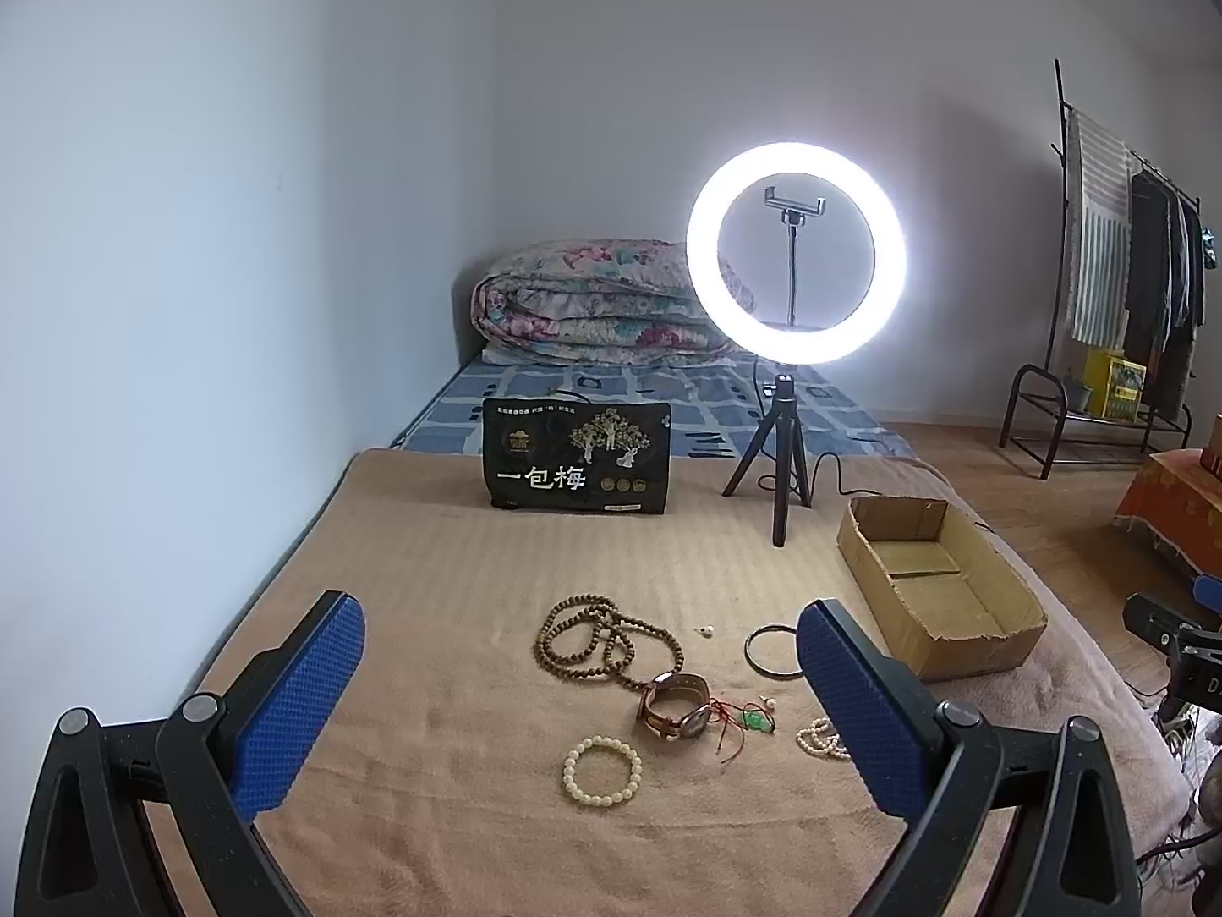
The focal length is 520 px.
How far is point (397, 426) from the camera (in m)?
0.953
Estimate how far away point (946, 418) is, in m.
1.880
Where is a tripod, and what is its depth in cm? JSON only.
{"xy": [786, 467], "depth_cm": 60.9}
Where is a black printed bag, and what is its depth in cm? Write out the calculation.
Pixel: (578, 467)
Edge pixels: (482, 451), (669, 460)
Size in pixels = √((669 − 482)² + (460 − 451)²) = 187 px
Real size ≈ 23.6 cm
Depth = focal length × real size ÷ size in pixels = 520 × 23.6 ÷ 187 = 65.6 cm
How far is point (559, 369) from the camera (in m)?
1.335
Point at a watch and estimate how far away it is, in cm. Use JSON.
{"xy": [677, 705], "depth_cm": 38.7}
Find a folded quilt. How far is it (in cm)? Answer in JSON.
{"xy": [600, 306], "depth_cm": 132.5}
